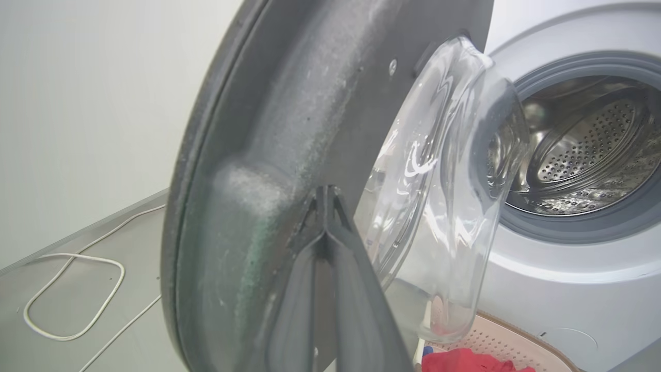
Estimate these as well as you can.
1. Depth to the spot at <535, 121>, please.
Roughly 71.1 cm.
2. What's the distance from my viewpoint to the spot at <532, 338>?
Roughly 47.7 cm.
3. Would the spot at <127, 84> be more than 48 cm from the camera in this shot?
Yes.
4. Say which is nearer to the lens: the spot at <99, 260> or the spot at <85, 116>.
The spot at <85, 116>.
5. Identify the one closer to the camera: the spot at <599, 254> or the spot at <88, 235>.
The spot at <599, 254>.
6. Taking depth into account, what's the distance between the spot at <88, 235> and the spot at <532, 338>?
Roughly 118.7 cm.
